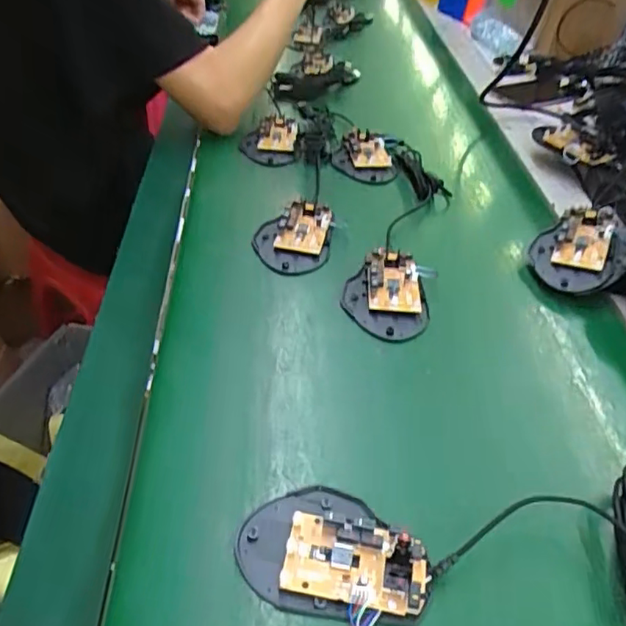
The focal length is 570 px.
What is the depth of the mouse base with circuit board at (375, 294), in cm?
49.8
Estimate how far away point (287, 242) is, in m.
0.55
